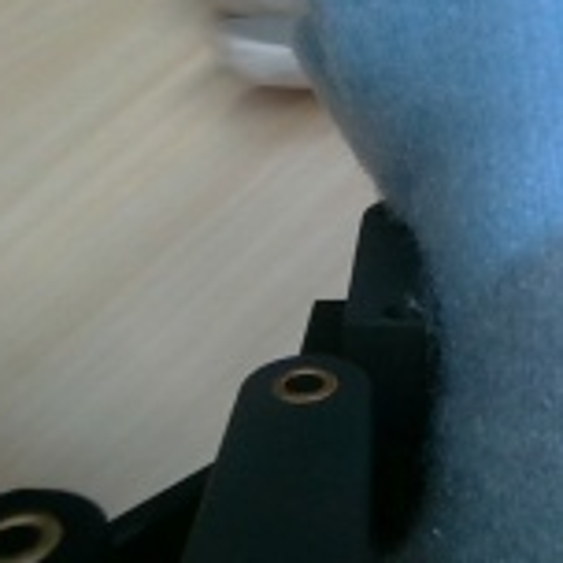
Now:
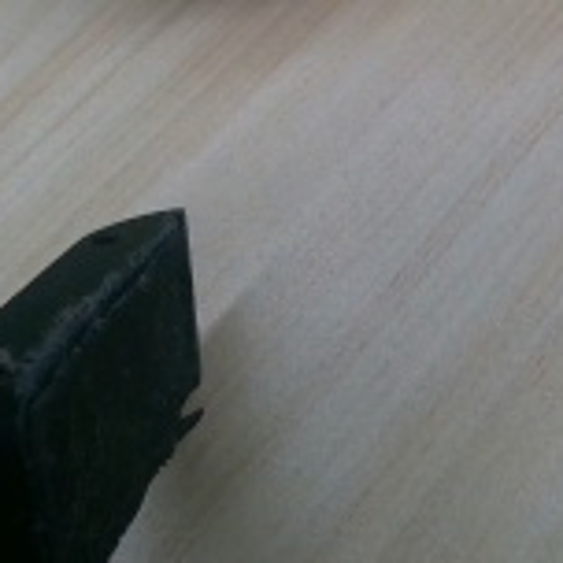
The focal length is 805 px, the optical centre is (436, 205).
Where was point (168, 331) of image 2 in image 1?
on the gripper
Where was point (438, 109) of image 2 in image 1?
out of view
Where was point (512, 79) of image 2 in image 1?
out of view
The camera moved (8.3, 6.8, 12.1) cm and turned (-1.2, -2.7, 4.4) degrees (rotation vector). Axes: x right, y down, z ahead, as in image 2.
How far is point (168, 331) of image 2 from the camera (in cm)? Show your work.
In image 1: it moves with the camera, so can't triangulate
Depth by eye ~ 8.1 cm
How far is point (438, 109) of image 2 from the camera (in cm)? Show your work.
In image 1: out of view, so can't triangulate
Depth by eye ~ 12.2 cm
